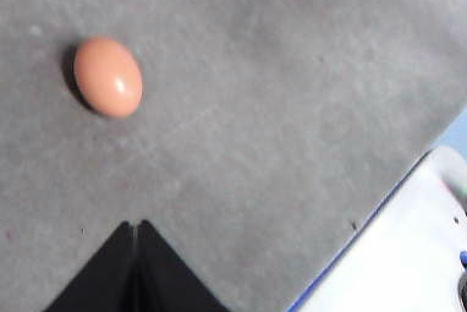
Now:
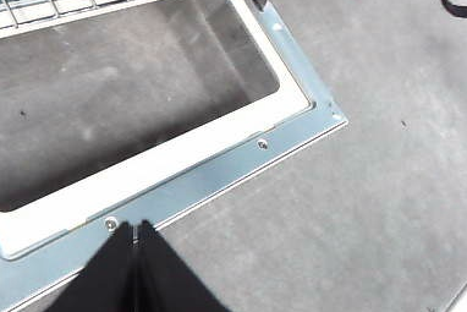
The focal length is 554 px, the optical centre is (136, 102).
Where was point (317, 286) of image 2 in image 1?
[241, 206]
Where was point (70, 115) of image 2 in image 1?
out of view
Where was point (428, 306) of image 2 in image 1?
[349, 218]
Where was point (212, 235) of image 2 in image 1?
[139, 168]
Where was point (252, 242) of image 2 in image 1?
[178, 172]
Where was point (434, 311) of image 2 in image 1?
[355, 222]
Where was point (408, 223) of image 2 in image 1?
[328, 147]
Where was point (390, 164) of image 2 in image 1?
[309, 97]
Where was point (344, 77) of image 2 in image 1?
[262, 23]
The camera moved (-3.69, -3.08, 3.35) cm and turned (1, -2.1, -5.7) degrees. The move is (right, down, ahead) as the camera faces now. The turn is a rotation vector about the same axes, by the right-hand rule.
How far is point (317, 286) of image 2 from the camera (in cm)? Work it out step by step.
Same point in image 1: (241, 206)
Lens distortion: small
Corrected for the turn = (241, 206) rotated by (-1, 2.1, 5.7) degrees = (251, 228)
Shift in x = 251 - 317 = -66 px
Pixels from centre = 251 - 136 = 115 px
Depth = (focal length * move right - pixels from centre * move ahead) / shift = (554 * (-3.69) - 115 * 3.35) / (-66) = (-2044.26 - 385.25) / (-66) = -2429.51 / (-66) = 36.8 cm
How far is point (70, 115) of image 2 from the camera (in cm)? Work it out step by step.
Same point in image 1: out of view, so can't triangulate
Depth: about 34.2 cm
